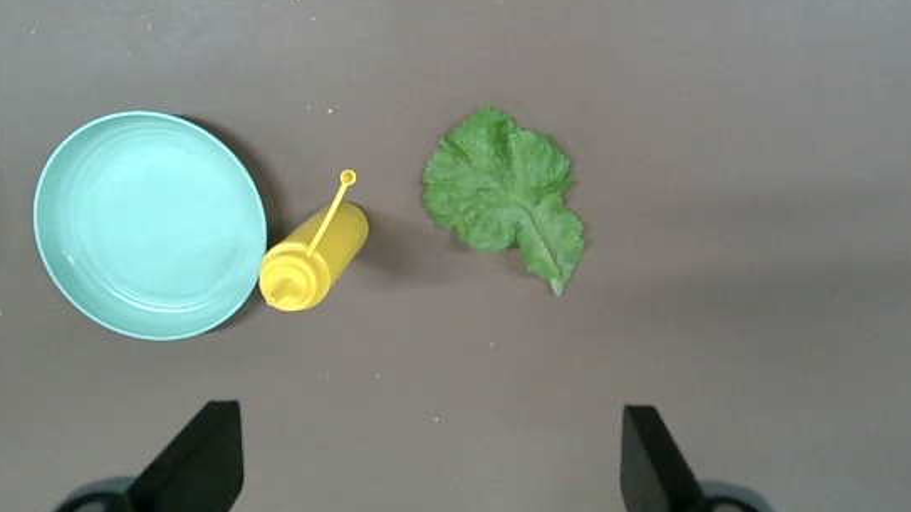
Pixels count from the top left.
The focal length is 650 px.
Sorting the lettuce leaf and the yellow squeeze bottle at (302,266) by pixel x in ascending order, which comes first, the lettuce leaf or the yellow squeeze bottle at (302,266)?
the yellow squeeze bottle
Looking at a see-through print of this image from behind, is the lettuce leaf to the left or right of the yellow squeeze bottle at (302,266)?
left
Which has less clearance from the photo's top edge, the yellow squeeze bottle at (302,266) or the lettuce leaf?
the lettuce leaf
